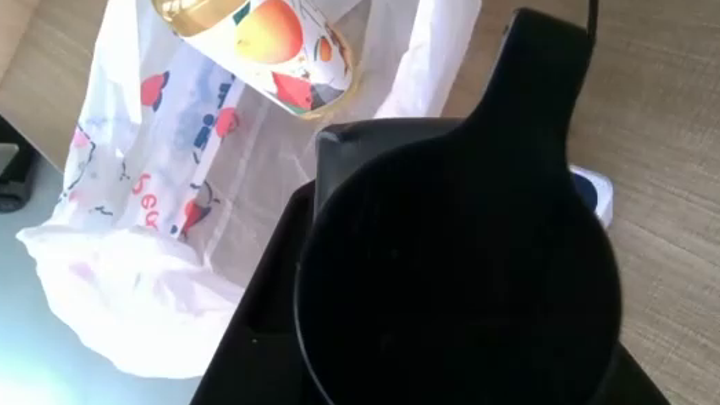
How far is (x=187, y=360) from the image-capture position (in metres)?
0.291

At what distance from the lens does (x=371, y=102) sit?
33.4 centimetres

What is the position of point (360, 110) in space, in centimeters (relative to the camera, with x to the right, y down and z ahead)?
(0.0, -6.9, 33.8)

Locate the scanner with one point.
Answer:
[592,192]

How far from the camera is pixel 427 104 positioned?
0.815ft

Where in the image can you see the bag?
(150,248)

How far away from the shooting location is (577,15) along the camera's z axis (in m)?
0.283

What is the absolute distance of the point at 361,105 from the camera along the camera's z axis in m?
0.338

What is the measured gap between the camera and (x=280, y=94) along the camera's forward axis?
1.025 ft

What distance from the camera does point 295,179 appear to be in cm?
35.1

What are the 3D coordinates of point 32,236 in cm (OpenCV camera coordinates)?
(-20.1, 2.1, 26.8)

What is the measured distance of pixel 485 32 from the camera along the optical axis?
30.8 centimetres
